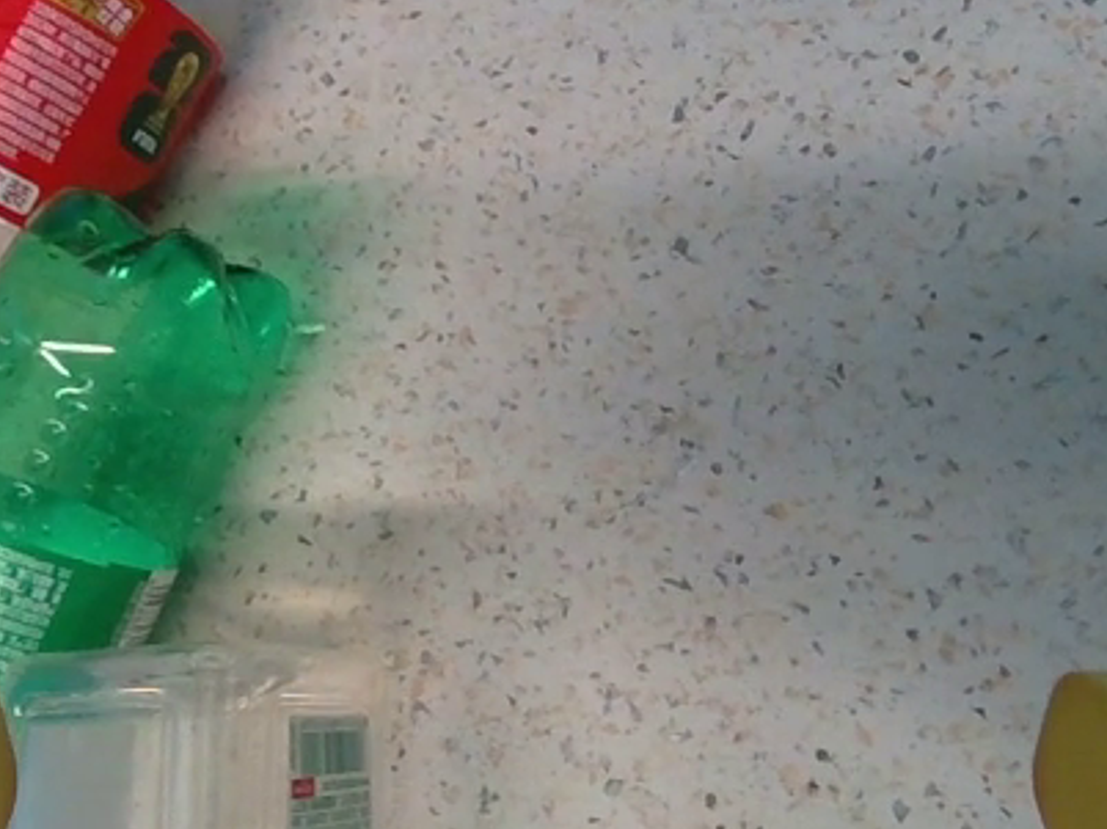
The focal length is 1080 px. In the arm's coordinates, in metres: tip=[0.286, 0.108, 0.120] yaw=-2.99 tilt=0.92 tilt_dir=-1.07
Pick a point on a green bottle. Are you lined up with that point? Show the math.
Green bottle: pixel (39, 521)
Going straight down, the gripper lands at: (779, 752)
Gap right in the image ≈ -0.127 m
Gap up in the image ≈ 0.043 m
Image right, in the arm's axes = (cos(yaw), sin(yaw)) = (cos(-2.99), sin(-2.99)) = (-0.989, -0.151)
Image up, in the arm's axes = (-sin(yaw), cos(yaw)) = (0.151, -0.989)
Move = gap right * image right + gap up * image up = -0.127 * (-0.989, -0.151) + 0.043 * (0.151, -0.989) = (0.132, -0.023) m
Goal = tip + move = (0.286, 0.108) + (0.132, -0.023) = (0.418, 0.085) m
Length of the move = sqrt(0.132^2 + (-0.023)^2) = 0.134 m
Lined up (within 0.02 m)? 0.134 >= 0.02, so no
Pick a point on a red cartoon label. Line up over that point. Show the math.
Red cartoon label: pixel (34, 72)
Going straight down, the gripper lands at: (779, 752)
Gap right in the image ≈ -0.139 m
Gap up in the image ≈ 0.144 m
Image right, in the arm's axes = (cos(yaw), sin(yaw)) = (cos(-2.99), sin(-2.99)) = (-0.989, -0.151)
Image up, in the arm's axes = (-sin(yaw), cos(yaw)) = (0.151, -0.989)
Move = gap right * image right + gap up * image up = -0.139 * (-0.989, -0.151) + 0.144 * (0.151, -0.989) = (0.159, -0.121) m
Goal = tip + move = (0.286, 0.108) + (0.159, -0.121) = (0.445, -0.013) m
Length of the move = sqrt(0.159^2 + (-0.121)^2) = 0.200 m
Lined up already (within 0.02 m)? 0.200 >= 0.02, so no
